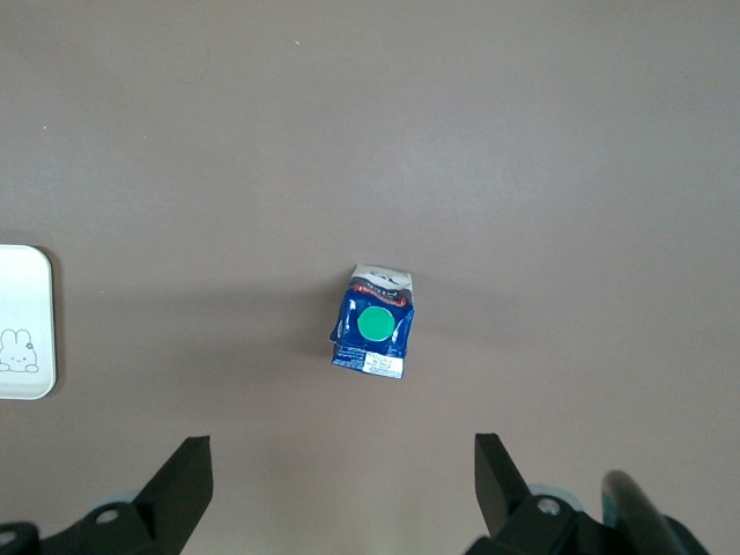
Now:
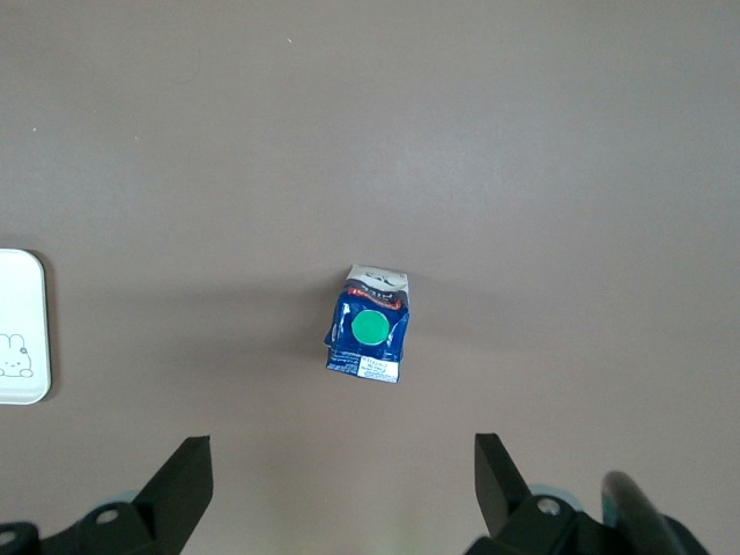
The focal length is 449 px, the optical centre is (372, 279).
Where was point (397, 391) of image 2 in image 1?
[400, 387]
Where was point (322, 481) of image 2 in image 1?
[324, 479]
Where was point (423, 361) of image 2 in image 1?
[426, 360]
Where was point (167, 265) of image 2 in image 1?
[173, 262]
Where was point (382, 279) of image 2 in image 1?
[386, 277]
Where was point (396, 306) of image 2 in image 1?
[400, 304]
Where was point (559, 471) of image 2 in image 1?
[559, 470]
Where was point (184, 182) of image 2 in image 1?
[191, 180]
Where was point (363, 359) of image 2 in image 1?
[369, 354]
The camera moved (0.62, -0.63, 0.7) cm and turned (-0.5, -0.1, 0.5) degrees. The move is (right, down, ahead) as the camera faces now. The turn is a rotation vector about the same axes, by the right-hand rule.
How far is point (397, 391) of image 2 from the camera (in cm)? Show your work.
Match in image 1: (400, 387)
Lens distortion: small
Corrected for the turn = (400, 387) rotated by (0.5, 0.1, -0.5) degrees = (402, 383)
Disparity in y = 383 - 391 = -8 px, too small to triangulate
Depth by eye ~ 63.6 cm
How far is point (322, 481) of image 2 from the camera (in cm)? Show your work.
Match in image 1: (324, 479)
Lens distortion: small
Corrected for the turn = (324, 479) rotated by (0.5, 0.1, -0.5) degrees = (327, 475)
Disparity in y = 475 - 481 = -6 px, too small to triangulate
Depth by eye ~ 65.6 cm
